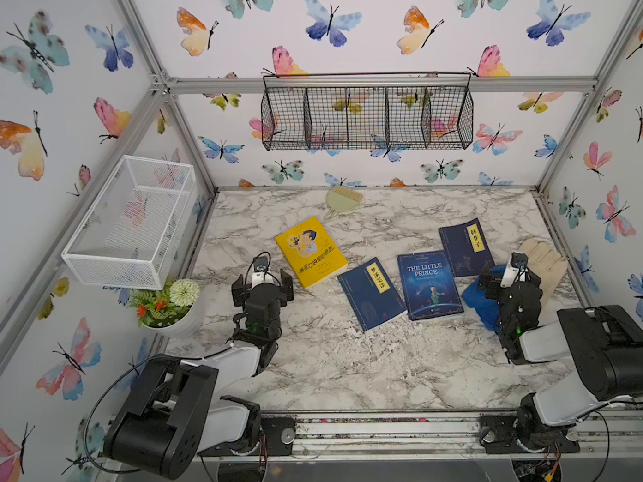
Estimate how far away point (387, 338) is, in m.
0.895
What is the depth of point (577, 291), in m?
1.005
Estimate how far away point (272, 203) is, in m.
1.198
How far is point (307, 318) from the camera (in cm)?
93.0
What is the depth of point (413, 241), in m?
1.095
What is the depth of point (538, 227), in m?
1.131
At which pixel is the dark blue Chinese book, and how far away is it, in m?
(375, 302), 0.943 m
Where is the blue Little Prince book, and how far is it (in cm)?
(430, 291), 96.8 cm
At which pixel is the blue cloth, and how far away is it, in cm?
(474, 297), 94.4 cm
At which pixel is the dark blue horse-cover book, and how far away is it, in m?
(465, 244), 1.069 m
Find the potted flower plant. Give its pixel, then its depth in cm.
(174, 309), 79.0 cm
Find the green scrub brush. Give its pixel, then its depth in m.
(340, 199), 1.203 m
